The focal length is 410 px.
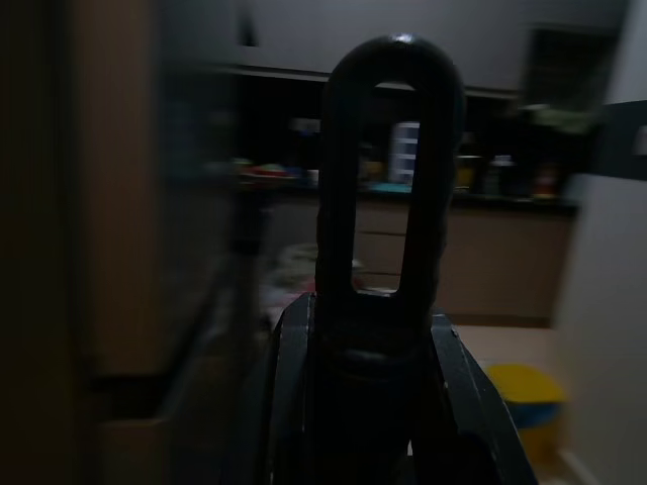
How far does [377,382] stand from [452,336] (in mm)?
18

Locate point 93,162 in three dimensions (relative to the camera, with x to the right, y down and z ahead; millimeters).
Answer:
(-149, -50, 263)

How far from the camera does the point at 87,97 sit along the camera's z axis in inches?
9.95

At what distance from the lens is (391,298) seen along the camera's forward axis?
7.6cm

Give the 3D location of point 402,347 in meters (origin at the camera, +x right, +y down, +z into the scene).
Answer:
(0.013, 0.019, 0.075)

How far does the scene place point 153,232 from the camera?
284 mm

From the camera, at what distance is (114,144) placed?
264mm

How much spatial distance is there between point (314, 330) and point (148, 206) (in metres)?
0.235

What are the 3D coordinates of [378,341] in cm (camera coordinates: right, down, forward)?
(0.9, 1.8, 7.5)

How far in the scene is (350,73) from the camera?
0.220 ft

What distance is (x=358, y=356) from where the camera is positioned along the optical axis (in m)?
0.074

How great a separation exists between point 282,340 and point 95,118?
239mm

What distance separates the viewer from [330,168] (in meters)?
0.070

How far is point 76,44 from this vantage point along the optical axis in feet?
0.804

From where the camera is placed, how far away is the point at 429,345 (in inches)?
3.08

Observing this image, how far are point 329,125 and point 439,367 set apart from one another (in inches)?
1.84

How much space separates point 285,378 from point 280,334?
0.037 feet
